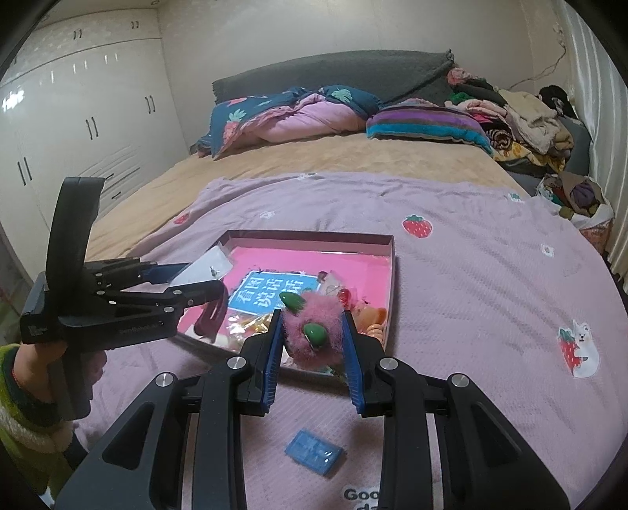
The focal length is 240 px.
The fuzzy pink hair clip near 309,329 sits 105 millimeters from the camera.
Between the tan sheet near 314,161 and the point at 241,77, the one that comes first in depth is the tan sheet near 314,161.
Looking at the grey headboard near 334,70 and the striped pillow near 427,121, the camera sits closer to the striped pillow.
Relative to the camera, the point at 250,418 sits at a depth of 200 millimeters.
The Euclidean distance from the fuzzy pink hair clip near 309,329 to the grey headboard near 334,70 measures 2080 millimeters.
The depth of the purple blanket near 471,283 is 284 millimeters.
Looking through the camera, the point at 190,124 is about 2256 millimeters away.
The point at 241,77 and the striped pillow near 427,121 sit about 1781 millimeters from each other.
